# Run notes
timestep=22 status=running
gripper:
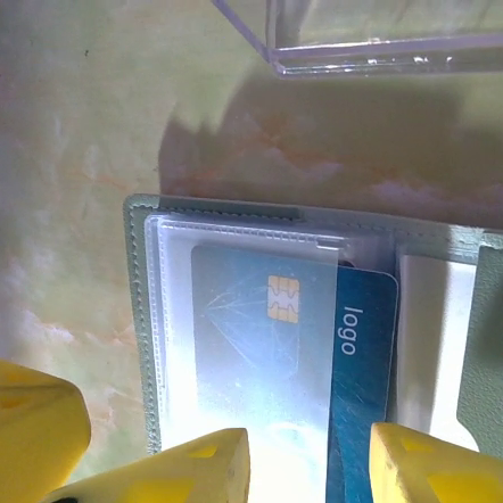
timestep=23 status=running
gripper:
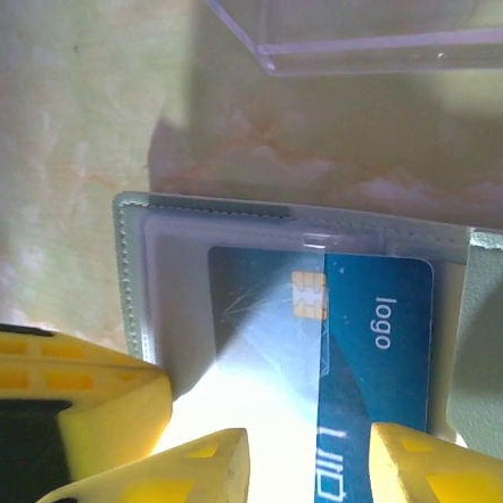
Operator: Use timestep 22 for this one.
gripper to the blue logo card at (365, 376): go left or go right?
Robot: Right.
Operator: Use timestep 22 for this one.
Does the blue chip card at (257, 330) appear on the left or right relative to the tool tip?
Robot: Left.
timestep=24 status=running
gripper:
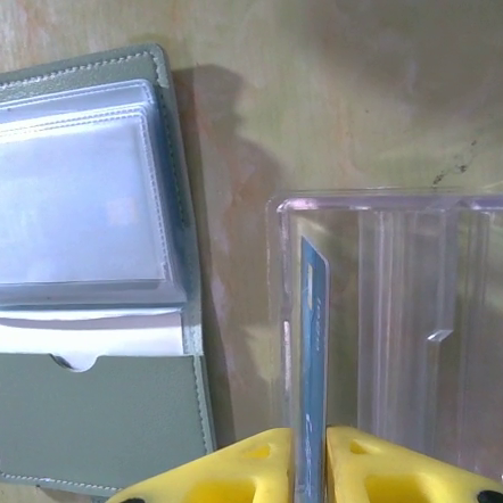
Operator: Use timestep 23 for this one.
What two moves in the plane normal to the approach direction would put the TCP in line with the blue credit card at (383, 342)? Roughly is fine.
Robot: Right by 2 cm, up by 2 cm.
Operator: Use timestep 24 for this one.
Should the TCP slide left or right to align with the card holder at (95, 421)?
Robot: Left.
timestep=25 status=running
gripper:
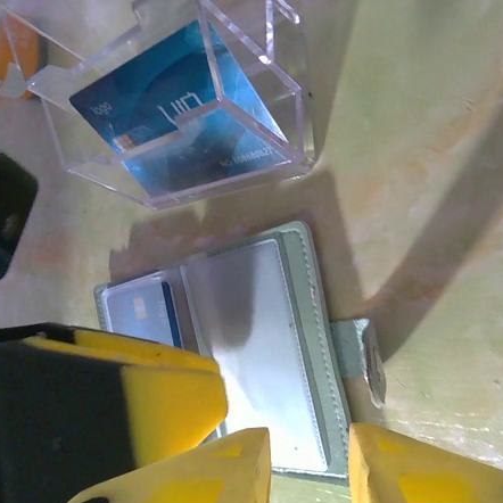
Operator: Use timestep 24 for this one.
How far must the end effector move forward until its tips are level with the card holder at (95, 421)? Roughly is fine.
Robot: About 6 cm.
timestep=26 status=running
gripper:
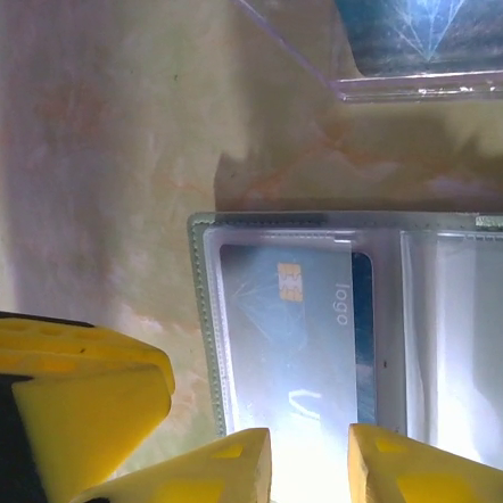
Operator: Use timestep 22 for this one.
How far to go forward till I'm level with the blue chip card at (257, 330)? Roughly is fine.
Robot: About 3 cm.
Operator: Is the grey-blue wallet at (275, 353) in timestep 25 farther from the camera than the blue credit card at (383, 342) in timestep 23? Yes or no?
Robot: Yes.
